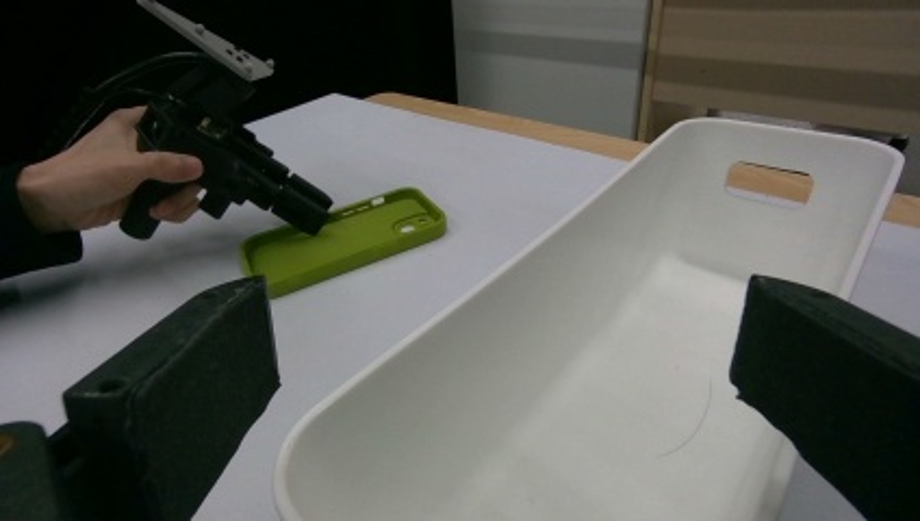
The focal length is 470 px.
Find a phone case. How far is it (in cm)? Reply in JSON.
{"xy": [393, 222], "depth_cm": 38.4}
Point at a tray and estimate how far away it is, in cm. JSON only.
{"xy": [550, 409], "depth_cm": 22.5}
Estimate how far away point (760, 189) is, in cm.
41.4
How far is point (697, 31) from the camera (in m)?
1.279
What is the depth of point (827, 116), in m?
1.176
